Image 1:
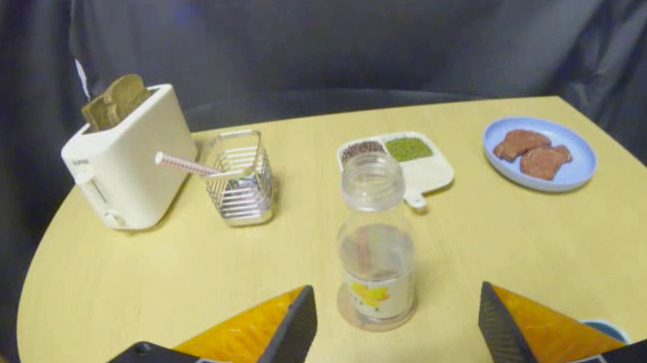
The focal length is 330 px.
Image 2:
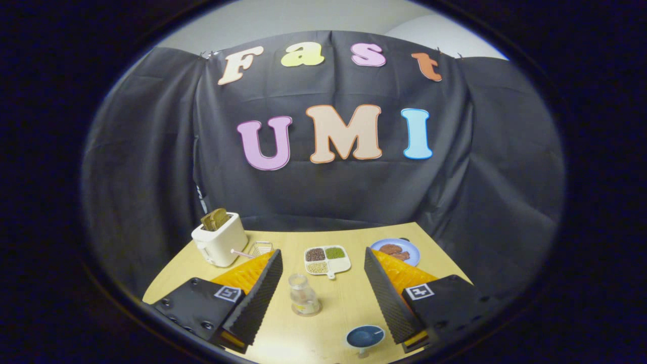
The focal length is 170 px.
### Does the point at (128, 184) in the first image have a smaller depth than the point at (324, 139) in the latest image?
yes

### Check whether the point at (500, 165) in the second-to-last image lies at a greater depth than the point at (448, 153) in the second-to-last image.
no

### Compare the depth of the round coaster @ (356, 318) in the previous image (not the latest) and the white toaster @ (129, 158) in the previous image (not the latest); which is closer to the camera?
the round coaster

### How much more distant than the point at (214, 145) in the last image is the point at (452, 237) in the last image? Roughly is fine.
6 inches

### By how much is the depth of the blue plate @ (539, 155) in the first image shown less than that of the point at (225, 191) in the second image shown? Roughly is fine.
15 inches

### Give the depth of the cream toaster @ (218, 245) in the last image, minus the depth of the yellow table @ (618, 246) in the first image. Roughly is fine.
6 inches

